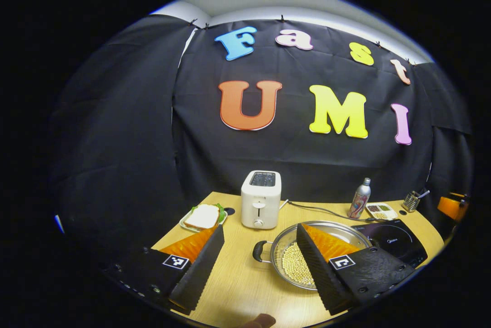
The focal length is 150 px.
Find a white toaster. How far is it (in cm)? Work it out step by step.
Position in the image: (262, 185)
Edge pixels: (241, 198), (279, 201)
Size in pixels = sqrt((279 - 241)**2 + (201 - 198)**2) = 38 px
Physical size ~ 10.4 cm
Depth = focal length * physical size / size in pixels = 150 * 10.4 / 38 = 41.1 cm
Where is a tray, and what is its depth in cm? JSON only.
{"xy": [381, 211], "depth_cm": 45.7}
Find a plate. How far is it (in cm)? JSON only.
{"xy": [183, 224], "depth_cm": 35.9}
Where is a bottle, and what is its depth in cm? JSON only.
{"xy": [363, 192], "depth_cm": 42.4}
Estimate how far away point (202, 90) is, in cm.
56.7
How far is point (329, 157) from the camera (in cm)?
64.8
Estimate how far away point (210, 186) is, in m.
0.691
